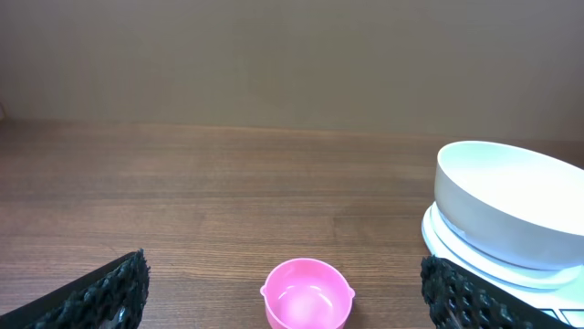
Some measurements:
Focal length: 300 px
Q: Nudging the scale at 550,289 so it sits nearer the image's vertical centre line means moving it which way, left or right?
A: Left
Q: Suppose a half-photo thumbnail must exclude the white bowl at 509,191. Which half, left or right, should it show?
A: Left
